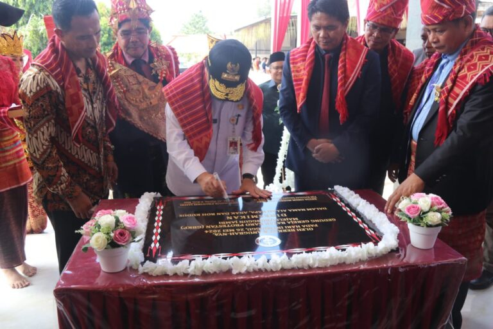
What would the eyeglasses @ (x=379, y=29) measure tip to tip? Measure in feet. 0.5
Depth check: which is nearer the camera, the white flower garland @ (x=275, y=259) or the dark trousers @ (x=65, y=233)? white flower garland
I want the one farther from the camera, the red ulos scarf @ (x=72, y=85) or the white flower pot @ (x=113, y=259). red ulos scarf
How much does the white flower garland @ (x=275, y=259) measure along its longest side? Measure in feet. 2.9
